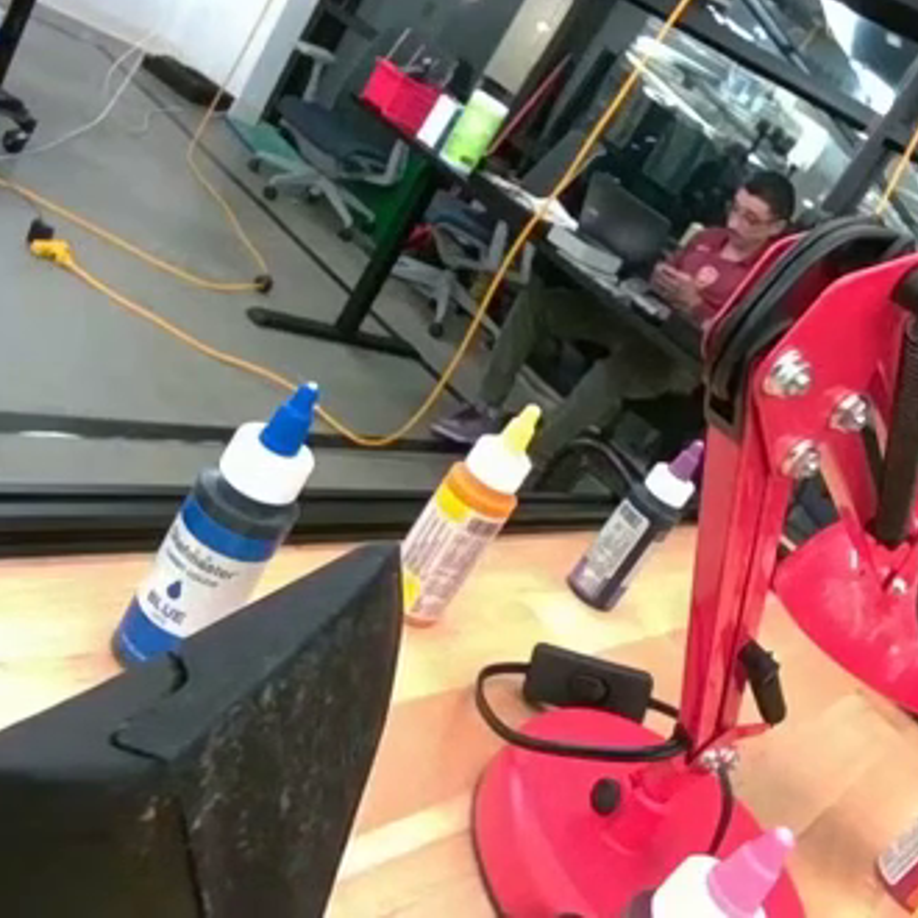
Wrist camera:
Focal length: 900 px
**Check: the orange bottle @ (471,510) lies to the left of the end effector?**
Yes.

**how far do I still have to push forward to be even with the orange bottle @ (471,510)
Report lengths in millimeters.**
282 mm or so.

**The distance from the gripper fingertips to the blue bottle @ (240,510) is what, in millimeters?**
About 217 mm straight-line.

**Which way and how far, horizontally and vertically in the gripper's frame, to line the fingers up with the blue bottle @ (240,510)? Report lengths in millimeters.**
It's 115 mm left and 71 mm down in the gripper's frame.

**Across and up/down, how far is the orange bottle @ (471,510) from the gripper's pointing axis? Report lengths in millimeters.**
Go 53 mm left and 124 mm down.

